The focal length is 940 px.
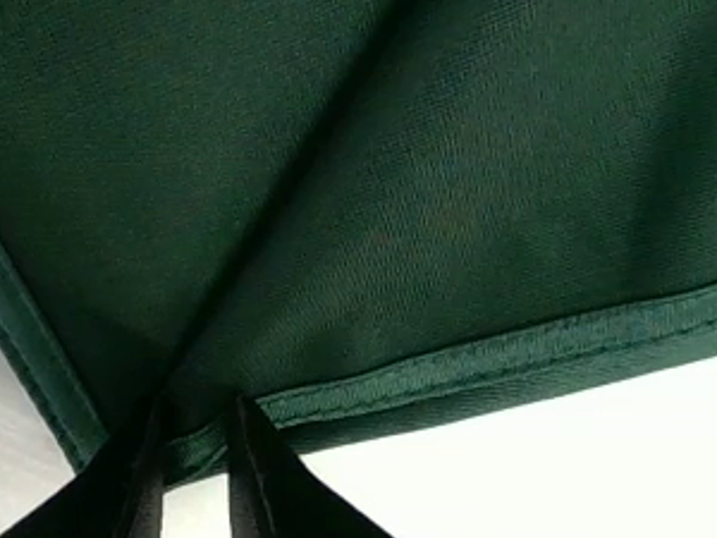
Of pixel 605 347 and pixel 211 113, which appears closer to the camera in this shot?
pixel 211 113

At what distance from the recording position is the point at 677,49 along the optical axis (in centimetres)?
12.6

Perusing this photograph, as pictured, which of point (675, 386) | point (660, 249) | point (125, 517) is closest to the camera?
point (125, 517)

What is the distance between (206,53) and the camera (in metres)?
0.11

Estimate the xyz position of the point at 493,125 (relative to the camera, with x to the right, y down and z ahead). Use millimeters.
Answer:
(17, -18, 125)

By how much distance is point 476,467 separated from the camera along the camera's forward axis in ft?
0.56

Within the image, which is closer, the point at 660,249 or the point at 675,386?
the point at 660,249

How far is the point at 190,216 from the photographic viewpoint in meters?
0.13

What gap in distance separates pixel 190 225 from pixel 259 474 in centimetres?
3.7

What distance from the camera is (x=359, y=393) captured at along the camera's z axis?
148 millimetres

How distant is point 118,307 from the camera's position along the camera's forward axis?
13.2 centimetres

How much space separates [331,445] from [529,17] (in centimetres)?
7.4

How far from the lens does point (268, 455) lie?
11.7cm

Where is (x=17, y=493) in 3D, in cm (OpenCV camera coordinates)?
(-5.8, 3.8, 15.2)

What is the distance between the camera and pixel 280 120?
0.12 m

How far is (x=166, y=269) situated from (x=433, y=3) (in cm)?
5.0

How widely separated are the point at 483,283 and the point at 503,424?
3.5 centimetres

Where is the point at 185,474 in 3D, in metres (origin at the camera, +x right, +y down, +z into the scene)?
(-0.029, 0.034, 0.152)

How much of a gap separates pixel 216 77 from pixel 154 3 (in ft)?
0.04

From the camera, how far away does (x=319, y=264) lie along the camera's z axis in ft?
0.43

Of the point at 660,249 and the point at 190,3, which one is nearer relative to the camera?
the point at 190,3

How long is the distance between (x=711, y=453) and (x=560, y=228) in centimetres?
6.6

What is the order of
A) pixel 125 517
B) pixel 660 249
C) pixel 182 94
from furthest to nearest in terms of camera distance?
pixel 660 249 > pixel 182 94 > pixel 125 517
